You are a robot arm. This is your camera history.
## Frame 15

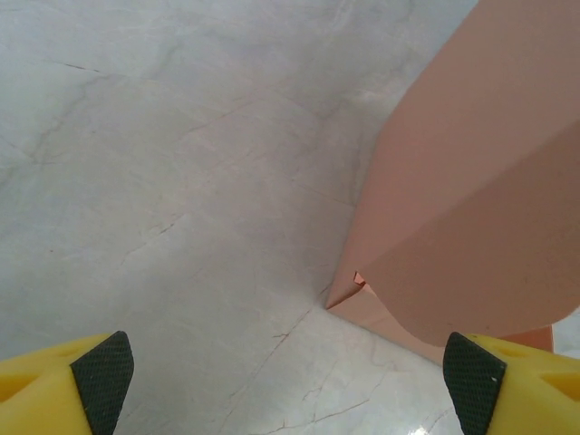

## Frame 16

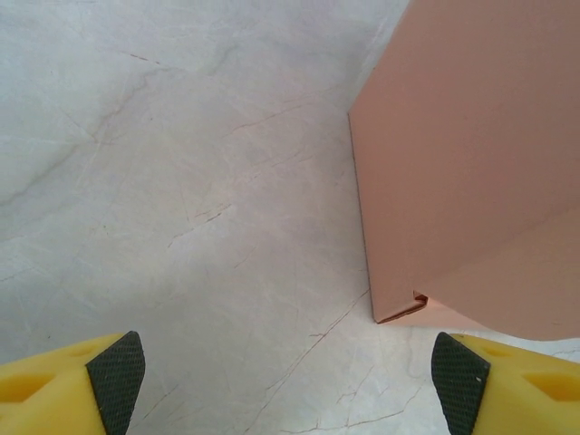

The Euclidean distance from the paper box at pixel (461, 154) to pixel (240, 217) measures 110 millimetres.
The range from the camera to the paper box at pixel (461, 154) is 117 millimetres.
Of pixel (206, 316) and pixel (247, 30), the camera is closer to pixel (206, 316).
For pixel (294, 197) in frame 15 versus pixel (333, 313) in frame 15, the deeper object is pixel (294, 197) in frame 15.
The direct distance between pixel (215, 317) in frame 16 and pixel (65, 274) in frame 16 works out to 65 millimetres.
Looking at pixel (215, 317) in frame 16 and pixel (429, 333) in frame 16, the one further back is pixel (429, 333) in frame 16.
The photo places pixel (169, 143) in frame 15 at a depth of 203 millimetres.
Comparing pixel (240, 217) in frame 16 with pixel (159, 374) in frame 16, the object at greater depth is pixel (240, 217) in frame 16.
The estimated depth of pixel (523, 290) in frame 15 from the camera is 98 millimetres.
